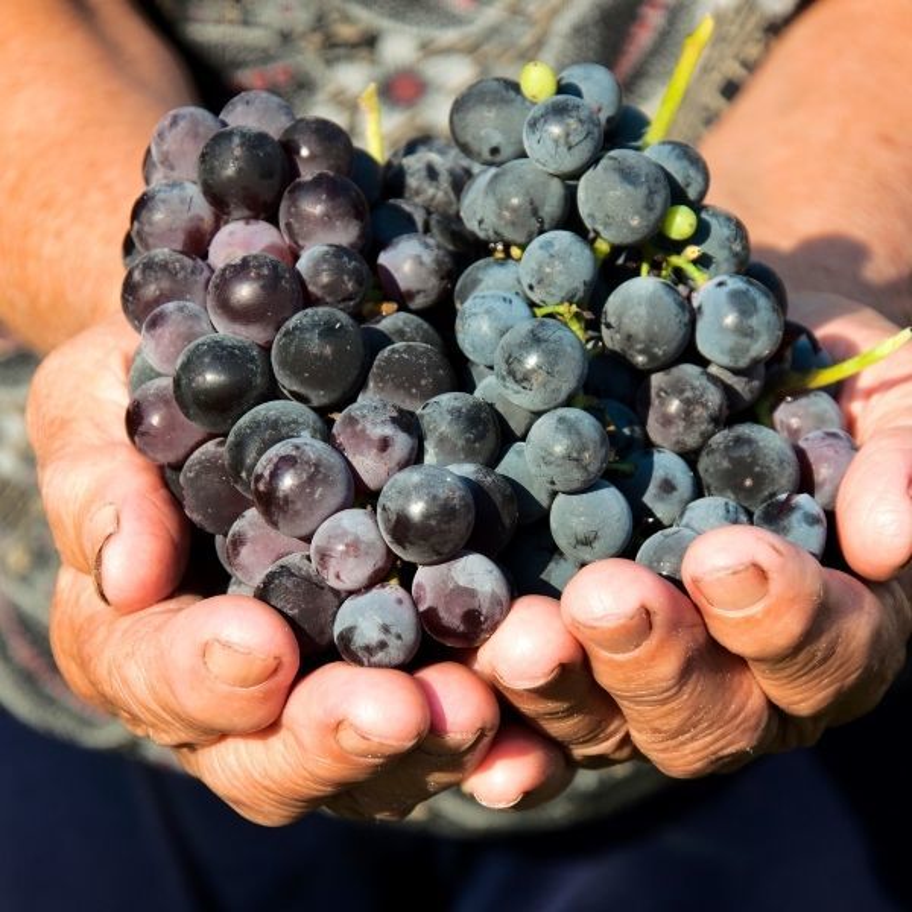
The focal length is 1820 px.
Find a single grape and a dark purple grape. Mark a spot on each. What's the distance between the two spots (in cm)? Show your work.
Single grape: pixel (301, 485), depth ~ 33.1 cm
Dark purple grape: pixel (301, 601), depth ~ 33.9 cm
Offset across the image ~ 2.2 cm
Depth offset = 33.9 - 33.1 = 0.8 cm
Straight-line distance = sqrt(offset across the image**2 + depth offset**2) = sqrt(2.2**2 + 0.8**2) = 2.3 cm
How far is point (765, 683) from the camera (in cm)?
36.7
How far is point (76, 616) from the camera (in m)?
0.413
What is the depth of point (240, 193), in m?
0.368
